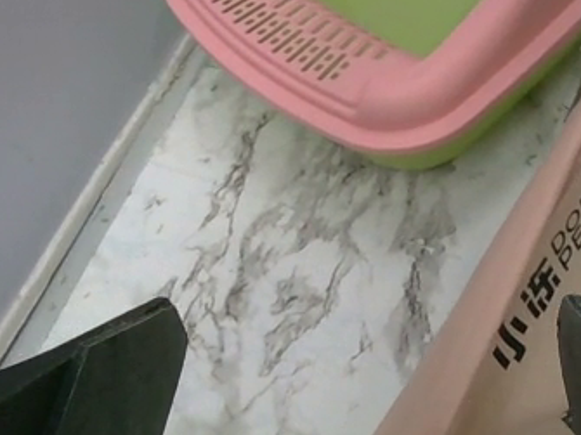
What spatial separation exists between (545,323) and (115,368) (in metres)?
0.115

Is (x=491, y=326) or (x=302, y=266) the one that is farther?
(x=302, y=266)

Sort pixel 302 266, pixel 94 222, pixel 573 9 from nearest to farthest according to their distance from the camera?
pixel 573 9 < pixel 302 266 < pixel 94 222

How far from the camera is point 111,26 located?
541 millimetres

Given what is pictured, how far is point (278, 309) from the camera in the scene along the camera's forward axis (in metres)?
0.462

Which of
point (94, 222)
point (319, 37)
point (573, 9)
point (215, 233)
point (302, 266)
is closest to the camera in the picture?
point (573, 9)

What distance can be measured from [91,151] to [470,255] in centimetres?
30.7

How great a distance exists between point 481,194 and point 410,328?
0.103 m

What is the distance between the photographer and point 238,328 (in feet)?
1.528

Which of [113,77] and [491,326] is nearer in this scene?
[491,326]

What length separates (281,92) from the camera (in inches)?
16.83

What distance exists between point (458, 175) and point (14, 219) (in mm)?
316

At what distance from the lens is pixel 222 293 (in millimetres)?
481

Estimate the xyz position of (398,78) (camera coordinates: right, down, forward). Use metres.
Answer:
(0.062, -0.079, 0.387)

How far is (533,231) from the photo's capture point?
6.57 inches

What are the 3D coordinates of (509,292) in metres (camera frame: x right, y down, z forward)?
(0.055, 0.019, 0.165)

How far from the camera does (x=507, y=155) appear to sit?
45.4 cm

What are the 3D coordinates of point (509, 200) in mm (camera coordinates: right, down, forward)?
(146, -12, 440)

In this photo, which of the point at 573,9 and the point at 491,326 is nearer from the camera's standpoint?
the point at 491,326

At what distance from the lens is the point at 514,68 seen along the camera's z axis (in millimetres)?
386

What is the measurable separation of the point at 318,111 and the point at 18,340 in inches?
11.09

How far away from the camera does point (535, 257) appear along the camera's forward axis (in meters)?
0.172

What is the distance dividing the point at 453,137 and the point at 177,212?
0.226 m
